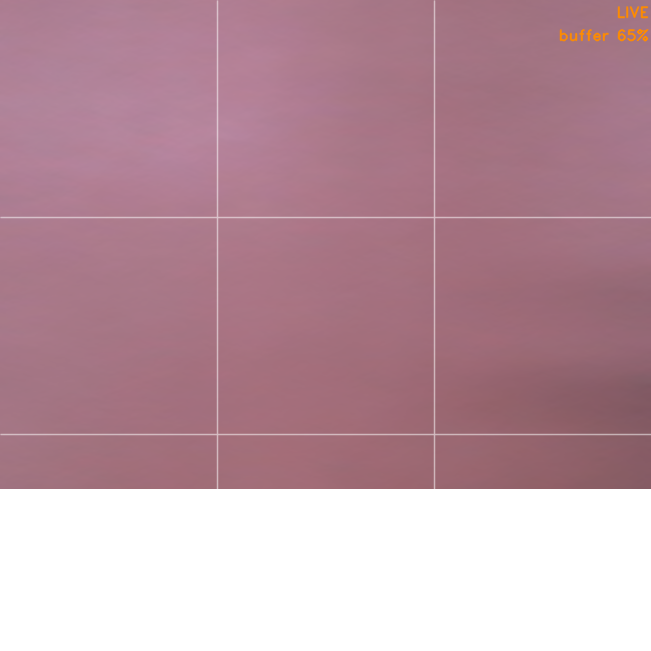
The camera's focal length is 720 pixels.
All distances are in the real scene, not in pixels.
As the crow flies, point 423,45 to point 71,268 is 36.0cm.
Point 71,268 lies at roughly 65.1cm from the camera.
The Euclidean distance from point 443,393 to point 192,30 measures 37.8cm.
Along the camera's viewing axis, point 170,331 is 64.9cm out.
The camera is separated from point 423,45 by 60.8cm.
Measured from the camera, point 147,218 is 64.1cm away.
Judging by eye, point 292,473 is 65.0cm from the camera.
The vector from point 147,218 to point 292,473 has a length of 26.3cm.
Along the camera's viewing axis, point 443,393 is 63.2cm out.
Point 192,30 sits 62.3cm from the camera.
